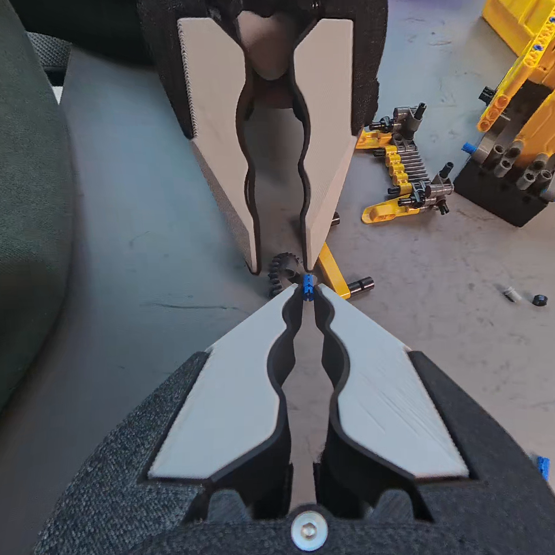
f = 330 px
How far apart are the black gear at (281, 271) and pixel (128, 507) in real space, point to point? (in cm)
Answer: 14
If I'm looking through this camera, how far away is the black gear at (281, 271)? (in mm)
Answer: 191
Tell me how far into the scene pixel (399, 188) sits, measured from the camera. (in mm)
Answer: 219
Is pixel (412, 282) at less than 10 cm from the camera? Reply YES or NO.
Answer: NO
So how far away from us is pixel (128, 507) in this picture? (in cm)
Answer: 6
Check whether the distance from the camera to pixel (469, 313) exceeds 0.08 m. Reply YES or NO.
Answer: YES
